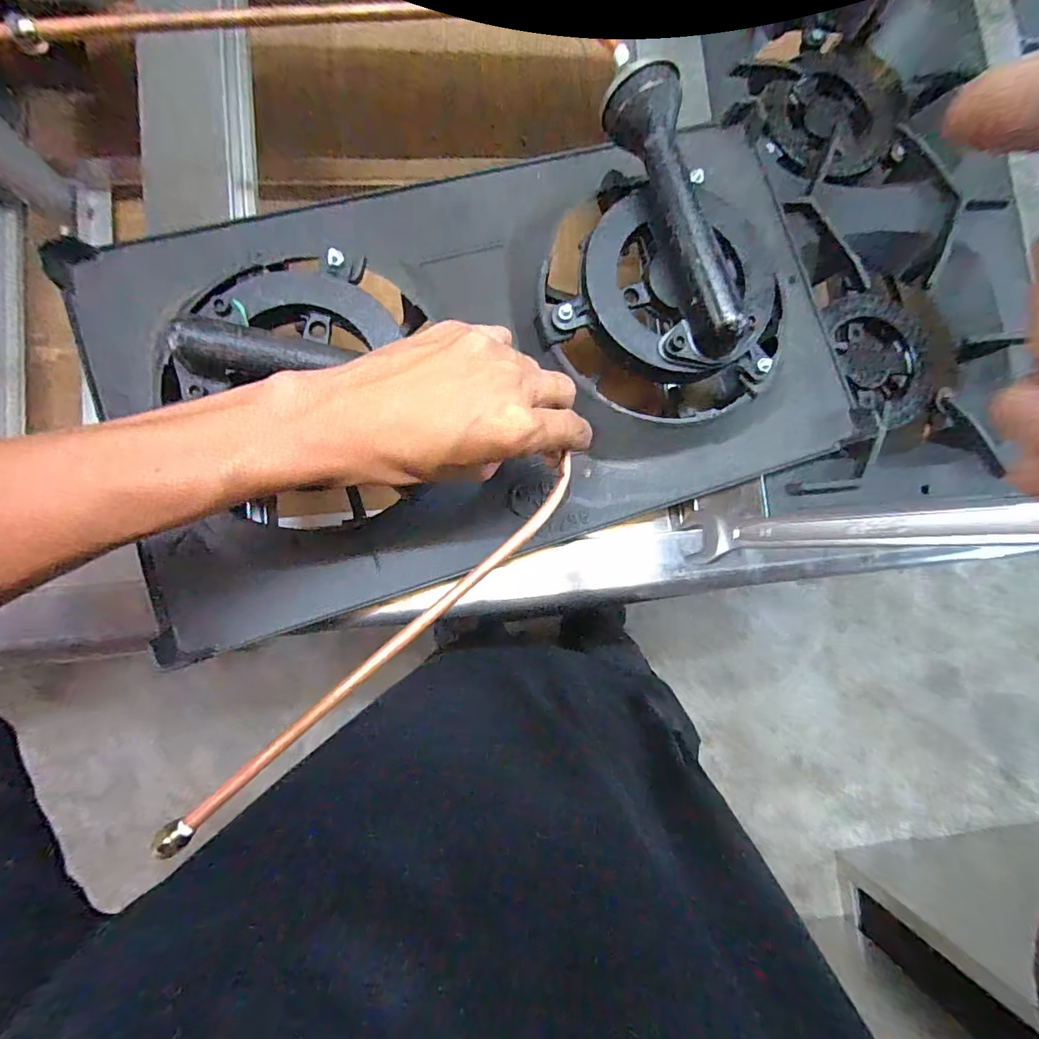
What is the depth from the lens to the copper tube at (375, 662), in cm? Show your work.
Opposite edges: (156, 858), (571, 477)
True size parallel to the image plane ≈ 30.2 cm
Apparent size = √((571 − 156)² + (858 − 477)²) = 563 px
Focal length ≈ 490 px
Depth = focal length × true size ÷ apparent size = 490 × 30.2 ÷ 563 = 26.3 cm
